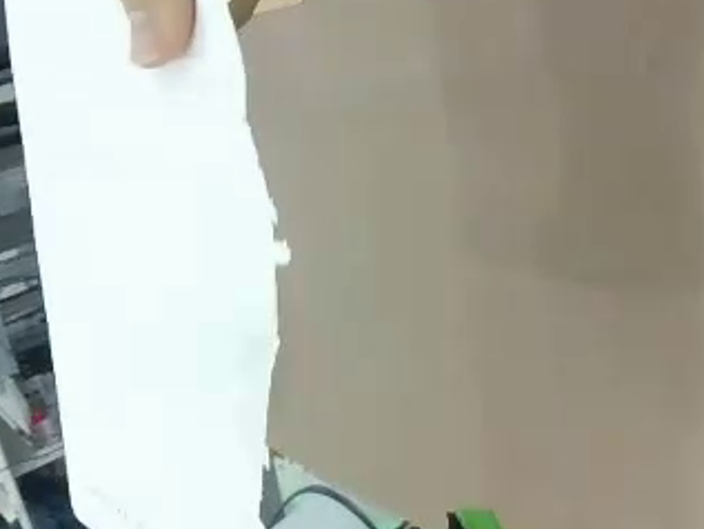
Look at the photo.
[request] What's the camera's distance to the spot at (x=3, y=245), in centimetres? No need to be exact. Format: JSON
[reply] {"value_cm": 226}
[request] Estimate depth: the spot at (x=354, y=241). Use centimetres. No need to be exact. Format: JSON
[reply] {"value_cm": 51}
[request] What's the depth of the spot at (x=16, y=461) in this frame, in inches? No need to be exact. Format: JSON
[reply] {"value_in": 91}
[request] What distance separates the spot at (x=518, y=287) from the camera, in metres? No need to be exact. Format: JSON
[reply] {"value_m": 0.42}
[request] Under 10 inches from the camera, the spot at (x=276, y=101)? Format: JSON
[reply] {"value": false}
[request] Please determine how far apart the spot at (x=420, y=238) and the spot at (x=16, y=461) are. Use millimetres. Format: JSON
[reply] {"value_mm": 2227}
